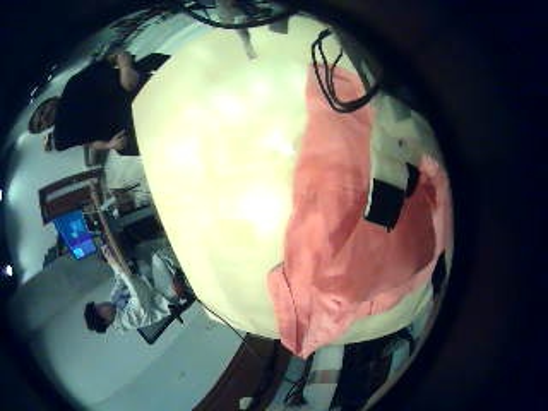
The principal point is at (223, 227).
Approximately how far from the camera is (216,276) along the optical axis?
0.950ft

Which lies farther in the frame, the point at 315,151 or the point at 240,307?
the point at 240,307

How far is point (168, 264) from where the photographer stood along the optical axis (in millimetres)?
954

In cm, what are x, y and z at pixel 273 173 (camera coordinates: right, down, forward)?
(6.1, -6.8, 14.7)

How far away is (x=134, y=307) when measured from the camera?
0.736 meters

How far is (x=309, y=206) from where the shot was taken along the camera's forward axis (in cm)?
12.6

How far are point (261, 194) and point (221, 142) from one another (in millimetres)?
93

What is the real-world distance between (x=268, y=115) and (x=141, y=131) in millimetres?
306

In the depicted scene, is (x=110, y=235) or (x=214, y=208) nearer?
(x=214, y=208)

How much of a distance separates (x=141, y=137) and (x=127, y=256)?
1.323m

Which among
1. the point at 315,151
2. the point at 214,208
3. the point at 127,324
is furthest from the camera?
the point at 127,324

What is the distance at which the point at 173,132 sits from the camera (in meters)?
0.193

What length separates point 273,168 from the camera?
144 millimetres

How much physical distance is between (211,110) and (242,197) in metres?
0.142

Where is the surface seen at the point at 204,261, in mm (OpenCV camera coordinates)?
(-45, 77, 290)

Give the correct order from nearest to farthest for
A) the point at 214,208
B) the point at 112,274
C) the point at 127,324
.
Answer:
the point at 214,208, the point at 127,324, the point at 112,274

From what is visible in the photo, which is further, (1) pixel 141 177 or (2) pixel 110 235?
(1) pixel 141 177

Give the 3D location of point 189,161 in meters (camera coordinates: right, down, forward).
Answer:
(-0.060, -0.115, 0.203)

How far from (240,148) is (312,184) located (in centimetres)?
10.1

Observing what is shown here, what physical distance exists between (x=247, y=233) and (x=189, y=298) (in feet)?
4.053

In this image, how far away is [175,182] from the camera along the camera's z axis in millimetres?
240

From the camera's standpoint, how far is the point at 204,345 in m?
1.247

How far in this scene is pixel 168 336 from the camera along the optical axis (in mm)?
1394
